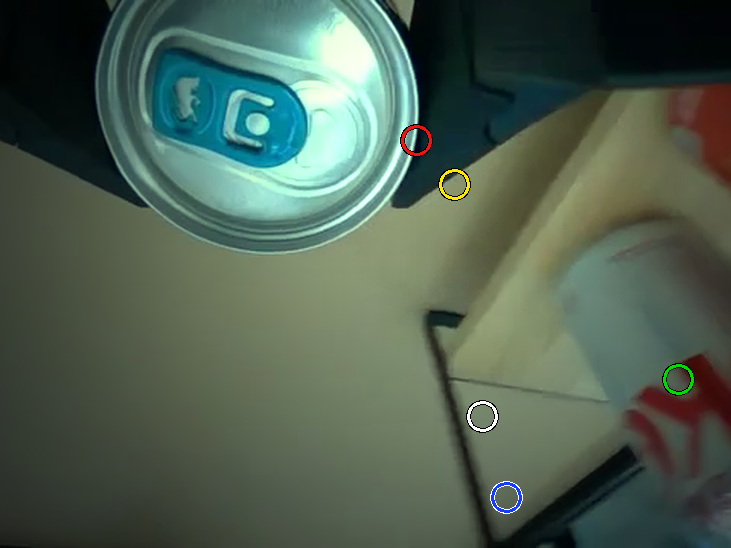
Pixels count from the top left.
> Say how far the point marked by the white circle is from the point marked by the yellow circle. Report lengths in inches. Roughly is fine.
9 inches.
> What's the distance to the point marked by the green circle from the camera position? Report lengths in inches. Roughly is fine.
7 inches.
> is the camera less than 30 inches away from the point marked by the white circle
Yes.
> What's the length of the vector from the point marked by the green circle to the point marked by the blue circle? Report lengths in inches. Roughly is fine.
16 inches.
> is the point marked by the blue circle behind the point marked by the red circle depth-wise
Yes.
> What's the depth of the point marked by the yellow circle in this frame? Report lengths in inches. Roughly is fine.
10 inches.
